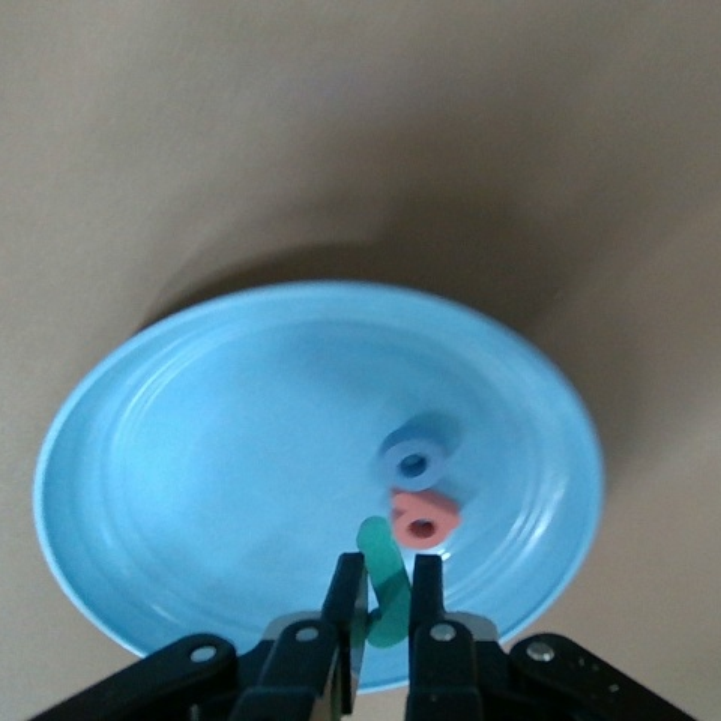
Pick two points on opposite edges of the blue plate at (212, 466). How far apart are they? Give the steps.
Real size ≈ 18.4 cm
Edges: (37, 477), (598, 451)
Size in pixels = √((598 − 37)² + (477 − 451)²) = 562 px
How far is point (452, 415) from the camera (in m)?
0.212
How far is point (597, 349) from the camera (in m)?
0.211
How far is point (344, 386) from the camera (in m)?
0.202
